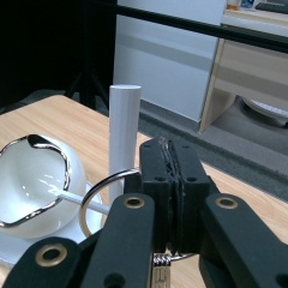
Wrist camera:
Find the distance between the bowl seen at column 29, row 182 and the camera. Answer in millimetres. 383
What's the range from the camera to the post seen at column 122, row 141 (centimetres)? 18.1
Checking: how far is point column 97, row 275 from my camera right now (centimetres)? 4.8
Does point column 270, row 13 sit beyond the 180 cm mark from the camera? No.
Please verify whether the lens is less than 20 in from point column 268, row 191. No.
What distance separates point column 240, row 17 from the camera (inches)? 48.7
